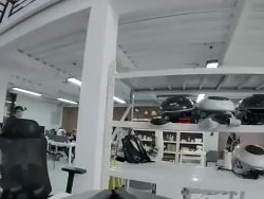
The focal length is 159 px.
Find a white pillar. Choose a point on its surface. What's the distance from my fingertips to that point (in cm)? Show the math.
Where the fingertips would meet: at (104, 186), depth ≈ 10.7 cm
White pillar: at (96, 103), depth ≈ 132.1 cm
Ahead = object depth − fingertip depth = 132.1 − 10.7 = 121.4 cm
Right of the fingertips ≈ -14.1 cm
Down from the fingertips ≈ -11.6 cm
Total distance = √(ahead² + right² + down²) = √(121.4² + (-14.1)² + (-11.6)²) = 122.8 cm
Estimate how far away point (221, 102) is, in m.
1.067
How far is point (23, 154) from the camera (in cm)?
120.8
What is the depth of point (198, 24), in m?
1.905
